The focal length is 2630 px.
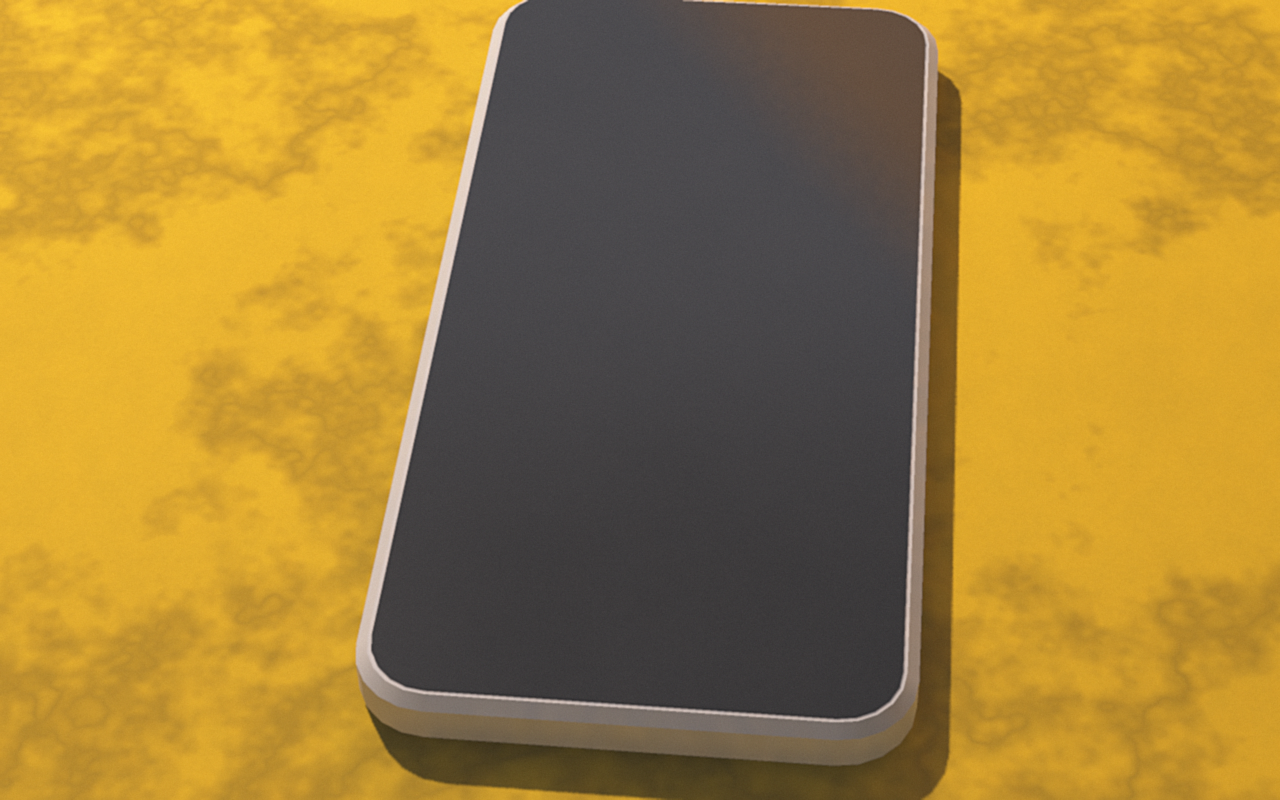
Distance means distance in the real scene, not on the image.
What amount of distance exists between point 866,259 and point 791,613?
66mm

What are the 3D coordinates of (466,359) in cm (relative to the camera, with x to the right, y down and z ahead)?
(-2.3, -0.5, 35.5)

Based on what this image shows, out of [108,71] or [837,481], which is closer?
[837,481]

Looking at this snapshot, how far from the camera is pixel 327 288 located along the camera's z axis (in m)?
0.378

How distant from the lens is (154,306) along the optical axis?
14.78 inches

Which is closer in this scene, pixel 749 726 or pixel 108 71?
pixel 749 726

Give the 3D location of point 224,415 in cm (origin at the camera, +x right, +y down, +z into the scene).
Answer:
(-5.7, 0.2, 36.0)

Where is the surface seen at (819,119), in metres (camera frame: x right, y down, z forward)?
(0.027, -0.042, 0.390)

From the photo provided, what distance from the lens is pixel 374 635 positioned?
1.055ft

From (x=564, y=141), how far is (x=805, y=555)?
8.7 centimetres

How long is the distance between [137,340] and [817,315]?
9.6 centimetres

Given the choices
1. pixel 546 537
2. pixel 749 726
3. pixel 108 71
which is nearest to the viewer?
pixel 749 726

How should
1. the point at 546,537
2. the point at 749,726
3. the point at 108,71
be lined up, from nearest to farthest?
the point at 749,726, the point at 546,537, the point at 108,71

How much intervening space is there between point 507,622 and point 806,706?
0.038m

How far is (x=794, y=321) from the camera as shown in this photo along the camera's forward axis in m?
0.359

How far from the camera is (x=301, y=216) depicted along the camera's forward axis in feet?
1.275

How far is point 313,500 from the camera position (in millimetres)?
349

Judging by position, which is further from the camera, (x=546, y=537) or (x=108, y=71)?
(x=108, y=71)

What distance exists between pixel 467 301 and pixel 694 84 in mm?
57

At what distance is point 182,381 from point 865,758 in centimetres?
11.3

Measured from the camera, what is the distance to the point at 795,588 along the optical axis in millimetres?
326

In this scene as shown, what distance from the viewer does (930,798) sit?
0.313 meters

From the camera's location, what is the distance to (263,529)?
345mm
